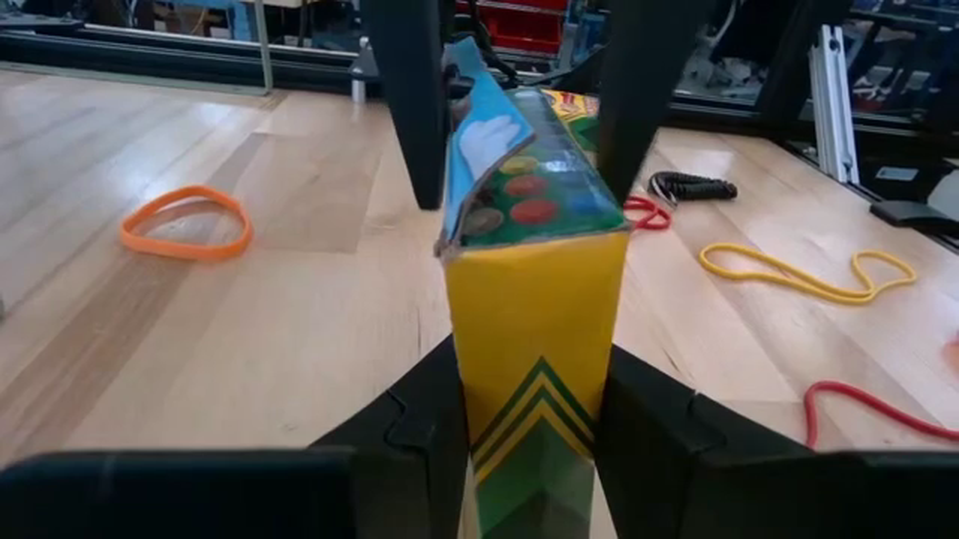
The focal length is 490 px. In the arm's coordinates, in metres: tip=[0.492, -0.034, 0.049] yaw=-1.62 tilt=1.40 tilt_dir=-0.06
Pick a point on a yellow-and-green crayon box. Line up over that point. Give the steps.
Yellow-and-green crayon box: at (531, 247)
Spot straight below the gripper: (528, 358)
Offset right in the image ≈ -0.007 m
Offset up in the image ≈ -0.027 m (measured in the arm's xy plane; from this camera angle, the point appears above the landing spot)
Image right, in the arm's axes = (cos(yaw), sin(yaw)) = (cos(-1.62), sin(-1.62)) = (-0.049, -0.999)
Image up, in the arm's axes = (-sin(yaw), cos(yaw)) = (0.999, -0.049)
Move = offset right × image right + offset up × image up = -0.007 × (-0.049, -0.999) + (-0.027) × (0.999, -0.049) = (-0.027, 0.008) m
Target = tip + move = (0.492, -0.034) + (-0.027, 0.008) = (0.465, -0.026) m
Distance to move = √((-0.027)² + 0.008²) = 0.028 m
Lined up to begin with (within 0.02 m)? 0.028 ≥ 0.02, so no
